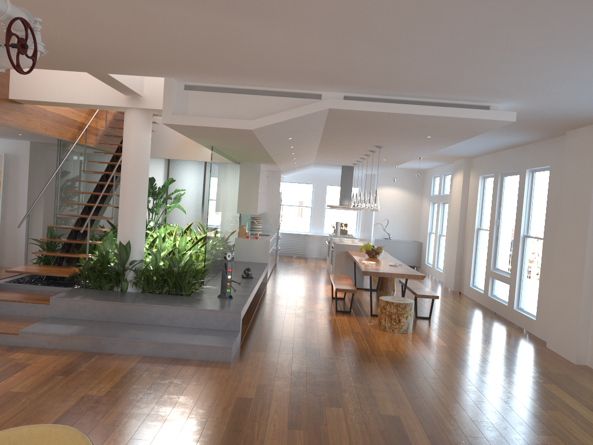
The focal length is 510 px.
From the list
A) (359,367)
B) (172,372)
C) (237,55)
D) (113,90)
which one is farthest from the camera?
(113,90)

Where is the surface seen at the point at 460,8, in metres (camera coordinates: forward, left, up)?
(2.77, -0.88, 1.15)

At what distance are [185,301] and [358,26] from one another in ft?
12.5

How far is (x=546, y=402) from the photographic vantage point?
4.51 meters

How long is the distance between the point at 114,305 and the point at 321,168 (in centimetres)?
891

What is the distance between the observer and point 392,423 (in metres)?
3.84

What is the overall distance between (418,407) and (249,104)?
3.18 metres

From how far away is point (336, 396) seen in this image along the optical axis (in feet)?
14.2

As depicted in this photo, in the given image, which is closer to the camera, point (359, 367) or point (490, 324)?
point (359, 367)

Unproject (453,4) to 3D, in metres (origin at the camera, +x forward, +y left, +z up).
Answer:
(2.73, -0.83, 1.15)

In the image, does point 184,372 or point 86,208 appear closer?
point 184,372

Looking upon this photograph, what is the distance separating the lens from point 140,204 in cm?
622

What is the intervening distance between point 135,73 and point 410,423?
3.92 meters

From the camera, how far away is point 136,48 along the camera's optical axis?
4026 millimetres

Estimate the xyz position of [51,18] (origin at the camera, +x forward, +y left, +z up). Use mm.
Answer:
(3440, 1639, 1363)

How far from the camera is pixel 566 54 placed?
3.40 metres

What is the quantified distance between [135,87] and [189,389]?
3433mm

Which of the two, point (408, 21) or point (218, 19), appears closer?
point (408, 21)

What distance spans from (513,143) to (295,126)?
3.98 meters

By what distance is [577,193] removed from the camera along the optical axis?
6.02 m

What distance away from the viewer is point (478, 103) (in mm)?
5075

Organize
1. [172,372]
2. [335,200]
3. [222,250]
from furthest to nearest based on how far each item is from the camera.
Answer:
[335,200]
[222,250]
[172,372]

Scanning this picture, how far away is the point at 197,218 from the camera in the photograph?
1055 centimetres
